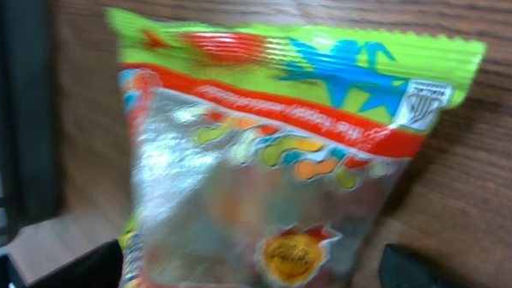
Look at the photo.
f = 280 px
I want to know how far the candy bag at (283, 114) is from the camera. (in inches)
About 3.2 in.

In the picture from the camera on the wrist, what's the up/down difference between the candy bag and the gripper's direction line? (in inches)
About 1.9 in up.

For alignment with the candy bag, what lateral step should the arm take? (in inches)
Approximately 0.4 in to the right.

